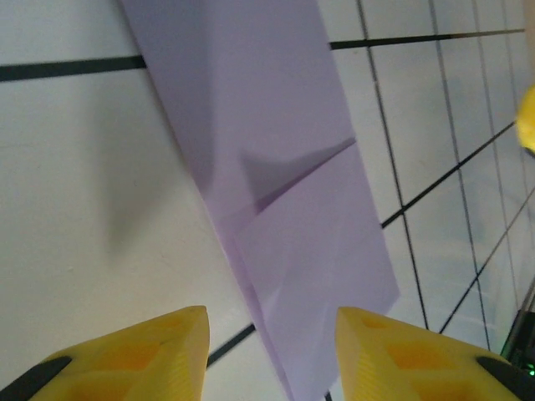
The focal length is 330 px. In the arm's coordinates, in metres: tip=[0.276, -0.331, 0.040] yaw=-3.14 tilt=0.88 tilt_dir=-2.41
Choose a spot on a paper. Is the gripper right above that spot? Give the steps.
Paper: pixel (284, 167)
Spot straight below the gripper: (213, 304)
Offset right in the picture: about 0.033 m
Offset up in the picture: about 0.052 m
Picture right, in the arm's axes = (cos(yaw), sin(yaw)) = (cos(-3.14), sin(-3.14)) = (-1.000, -0.002)
Picture up, in the arm's axes = (-sin(yaw), cos(yaw)) = (0.002, -1.000)
Move = offset right * picture right + offset up * picture up = 0.033 * (-1.000, -0.002) + 0.052 * (0.002, -1.000) = (-0.033, -0.052) m
New position = tip + move = (0.276, -0.331) + (-0.033, -0.052) = (0.243, -0.383) m
Length of the move = sqrt((-0.033)^2 + (-0.052)^2) = 0.062 m
Lined up (within 0.02 m)? 0.062 >= 0.02, so no
